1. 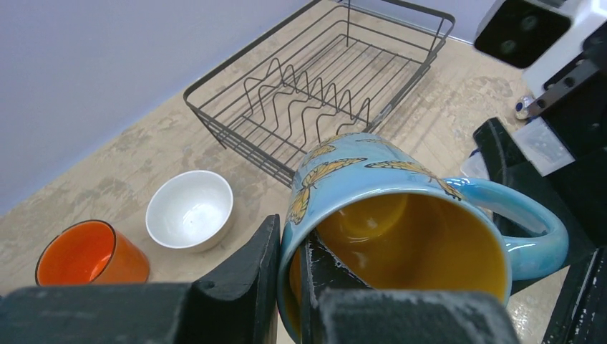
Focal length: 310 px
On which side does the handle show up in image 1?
right

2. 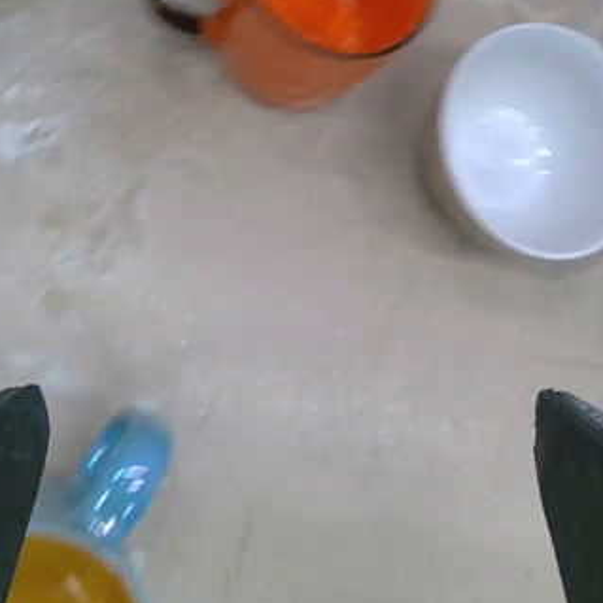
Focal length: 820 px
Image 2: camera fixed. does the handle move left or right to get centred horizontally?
right

